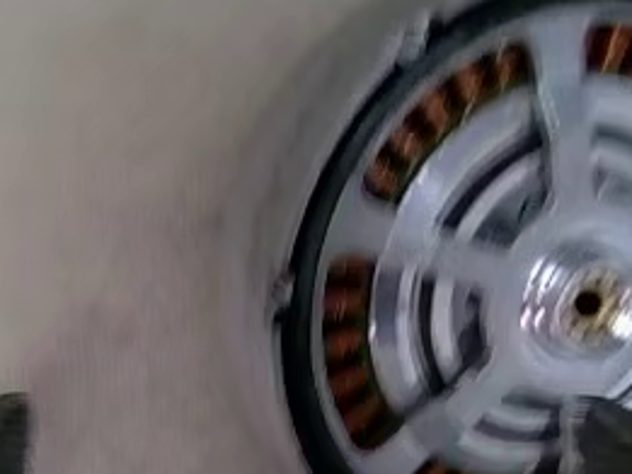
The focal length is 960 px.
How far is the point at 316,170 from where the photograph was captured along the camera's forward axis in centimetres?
11.9

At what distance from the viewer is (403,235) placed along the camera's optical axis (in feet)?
0.40

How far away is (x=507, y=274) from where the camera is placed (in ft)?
0.41

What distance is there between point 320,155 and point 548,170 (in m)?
0.03

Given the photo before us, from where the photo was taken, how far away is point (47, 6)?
12.2cm

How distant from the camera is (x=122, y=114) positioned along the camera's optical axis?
0.417ft

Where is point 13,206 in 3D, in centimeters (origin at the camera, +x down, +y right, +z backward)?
(-0.4, -4.0, -12.3)

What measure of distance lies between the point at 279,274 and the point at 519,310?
31 mm

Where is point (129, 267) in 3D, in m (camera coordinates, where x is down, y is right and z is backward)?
(0.004, -0.025, -0.128)

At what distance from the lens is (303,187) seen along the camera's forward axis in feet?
0.39

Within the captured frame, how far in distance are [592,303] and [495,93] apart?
30mm

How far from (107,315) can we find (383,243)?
38mm

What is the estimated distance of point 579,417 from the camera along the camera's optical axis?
0.11 meters

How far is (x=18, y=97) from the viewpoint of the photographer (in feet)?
0.40

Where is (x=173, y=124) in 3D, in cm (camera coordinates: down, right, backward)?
(-1.5, -1.9, -13.0)

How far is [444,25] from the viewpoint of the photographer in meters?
0.12

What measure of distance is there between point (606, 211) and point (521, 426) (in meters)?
0.03
